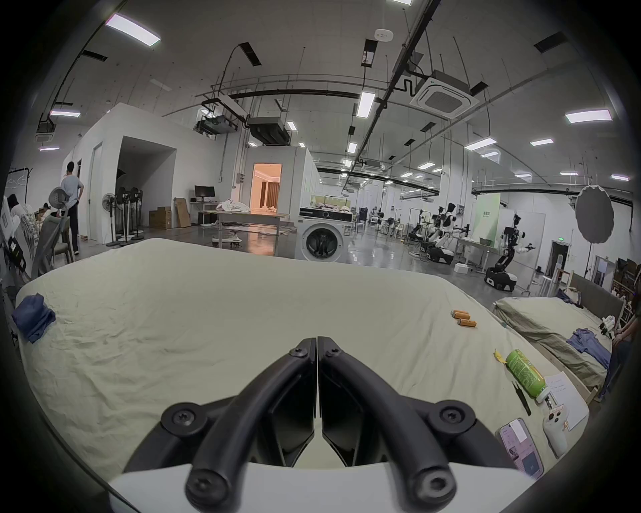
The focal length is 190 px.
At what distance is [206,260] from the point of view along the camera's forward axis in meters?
0.82

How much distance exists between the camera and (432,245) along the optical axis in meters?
4.45

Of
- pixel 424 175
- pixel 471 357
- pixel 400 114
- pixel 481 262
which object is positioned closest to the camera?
pixel 471 357

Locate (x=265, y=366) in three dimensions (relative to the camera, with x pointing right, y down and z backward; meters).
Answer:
(-0.105, 0.206, -0.312)

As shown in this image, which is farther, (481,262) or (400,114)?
(400,114)

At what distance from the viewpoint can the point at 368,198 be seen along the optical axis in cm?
760.4

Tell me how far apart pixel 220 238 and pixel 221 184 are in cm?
495.9

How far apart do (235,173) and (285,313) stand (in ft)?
23.07

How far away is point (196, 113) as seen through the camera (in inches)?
179.24

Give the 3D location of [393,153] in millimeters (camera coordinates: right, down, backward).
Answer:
(3414, -4874, -7706)

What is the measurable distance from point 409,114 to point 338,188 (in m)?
4.47

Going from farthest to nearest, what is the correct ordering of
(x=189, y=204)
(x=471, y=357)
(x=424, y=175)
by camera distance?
(x=424, y=175) > (x=189, y=204) > (x=471, y=357)

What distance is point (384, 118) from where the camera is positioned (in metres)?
6.26

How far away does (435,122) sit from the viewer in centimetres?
550.9

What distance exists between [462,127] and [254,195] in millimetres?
8856

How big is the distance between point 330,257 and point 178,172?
536.2 cm

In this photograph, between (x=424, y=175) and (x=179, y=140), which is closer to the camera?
(x=179, y=140)

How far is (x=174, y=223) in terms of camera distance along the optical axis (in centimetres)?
444.8

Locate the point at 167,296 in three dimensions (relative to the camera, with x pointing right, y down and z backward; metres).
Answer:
(-0.473, 0.122, -0.453)

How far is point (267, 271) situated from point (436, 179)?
29.913 feet

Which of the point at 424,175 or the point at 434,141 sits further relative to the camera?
the point at 424,175

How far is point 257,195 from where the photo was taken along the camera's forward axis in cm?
713.4

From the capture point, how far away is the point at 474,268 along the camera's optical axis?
415.5 cm
